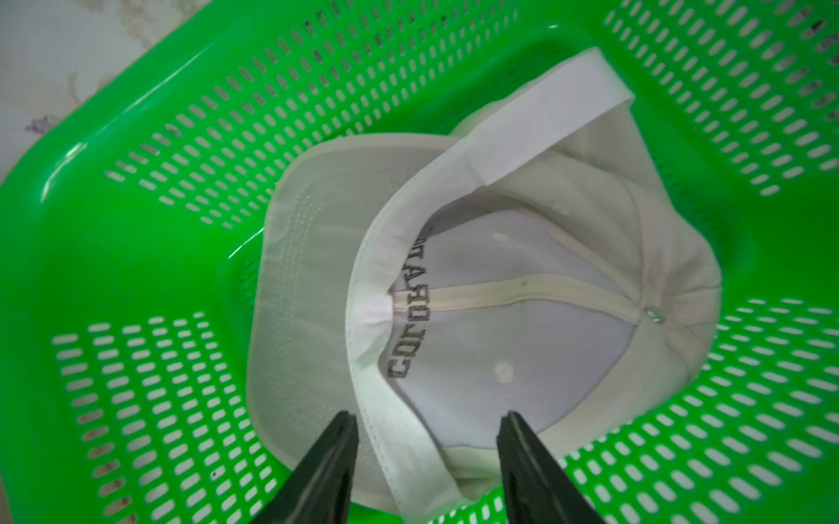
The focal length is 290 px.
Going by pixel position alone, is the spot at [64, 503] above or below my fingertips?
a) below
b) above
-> a
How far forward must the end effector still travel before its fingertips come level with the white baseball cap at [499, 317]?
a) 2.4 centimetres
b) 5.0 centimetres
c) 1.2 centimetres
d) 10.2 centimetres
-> b
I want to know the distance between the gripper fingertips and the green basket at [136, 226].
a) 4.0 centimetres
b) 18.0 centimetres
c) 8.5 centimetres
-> b
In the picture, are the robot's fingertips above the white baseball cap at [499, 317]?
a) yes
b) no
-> b
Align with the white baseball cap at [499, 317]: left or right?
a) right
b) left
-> a
